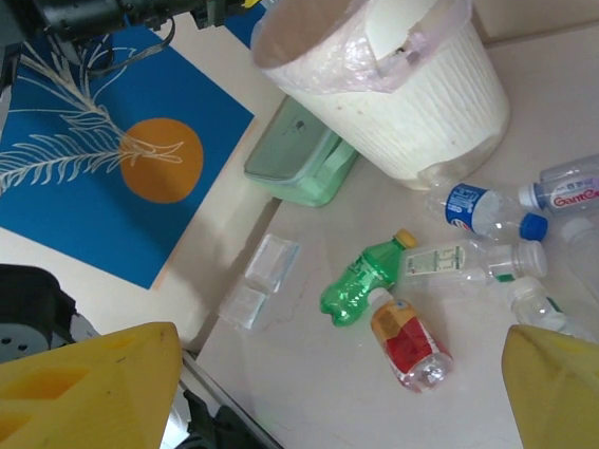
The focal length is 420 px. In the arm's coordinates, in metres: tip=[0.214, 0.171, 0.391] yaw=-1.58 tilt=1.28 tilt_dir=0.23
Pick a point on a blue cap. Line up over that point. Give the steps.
Blue cap: at (534, 226)
Where the gripper would land: below the image
Gap right in the image ≈ 0.001 m
Gap up in the image ≈ 0.245 m
Image right, in the arm's axes = (cos(yaw), sin(yaw)) = (cos(-1.58), sin(-1.58)) = (-0.009, -1.000)
Image up, in the arm's axes = (-sin(yaw), cos(yaw)) = (1.000, -0.009)
Move = gap right × image right + gap up × image up = 0.001 × (-0.009, -1.000) + 0.245 × (1.000, -0.009) = (0.245, -0.003) m
New position = tip + move = (0.214, 0.171) + (0.245, -0.003) = (0.459, 0.168) m
Length of the move = √(0.245² + (-0.003)²) = 0.245 m
Already lined up (within 0.02 m)? 0.245 ≥ 0.02, so no
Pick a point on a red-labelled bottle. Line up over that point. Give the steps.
Red-labelled bottle: at (420, 363)
Where the gripper would land: below the image
Gap right in the image ≈ -0.149 m
Gap up in the image ≈ 0.123 m
Image right, in the arm's axes = (cos(yaw), sin(yaw)) = (cos(-1.58), sin(-1.58)) = (-0.009, -1.000)
Image up, in the arm's axes = (-sin(yaw), cos(yaw)) = (1.000, -0.009)
Move = gap right × image right + gap up × image up = -0.149 × (-0.009, -1.000) + 0.123 × (1.000, -0.009) = (0.124, 0.148) m
New position = tip + move = (0.214, 0.171) + (0.124, 0.148) = (0.338, 0.319) m
Length of the move = √(0.124² + 0.148²) = 0.193 m
Already lined up (within 0.02 m)? 0.193 ≥ 0.02, so no
